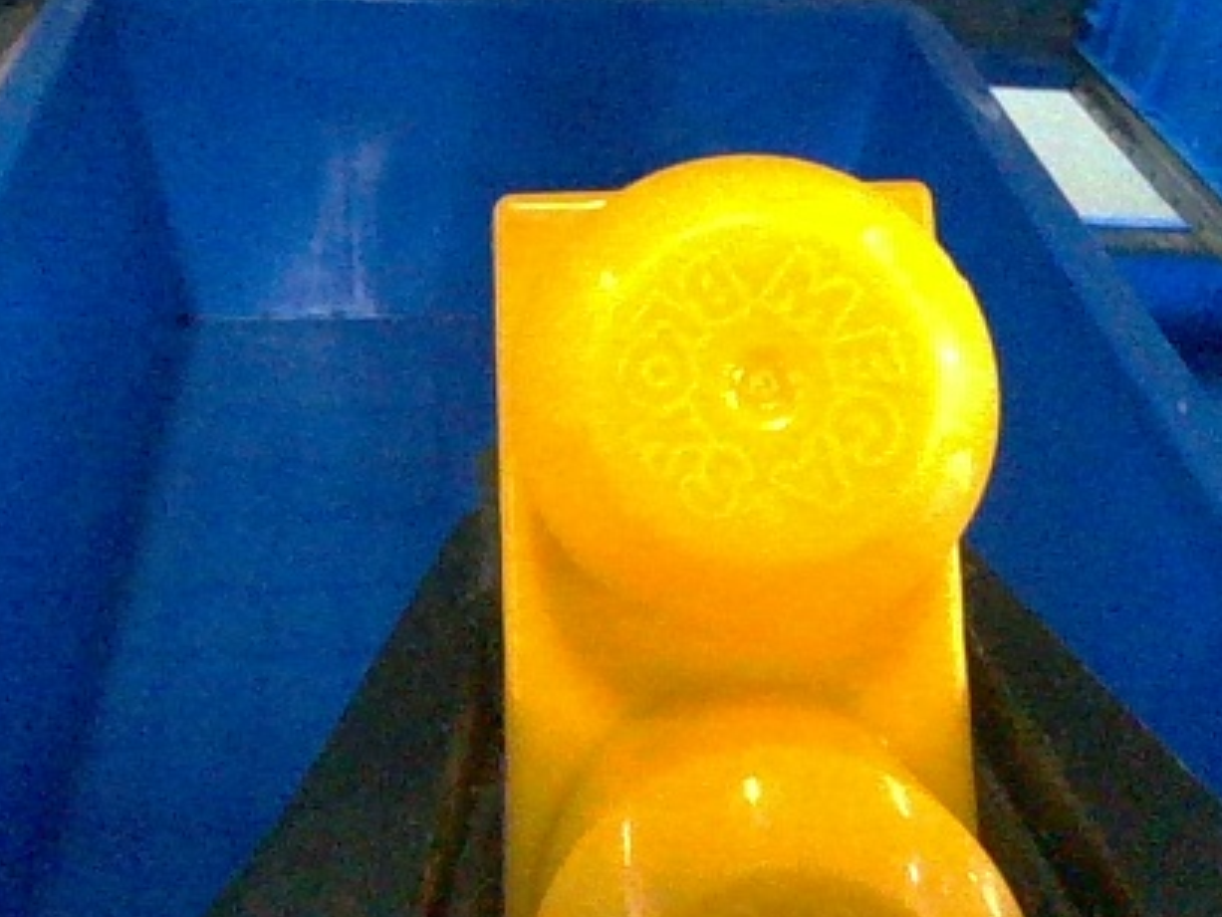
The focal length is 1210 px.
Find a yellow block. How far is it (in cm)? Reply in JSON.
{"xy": [748, 368], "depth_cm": 6.6}
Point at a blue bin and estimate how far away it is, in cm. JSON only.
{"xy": [129, 473], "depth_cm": 47.5}
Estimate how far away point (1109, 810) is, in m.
0.064
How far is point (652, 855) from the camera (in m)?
0.064
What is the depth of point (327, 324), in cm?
58.4
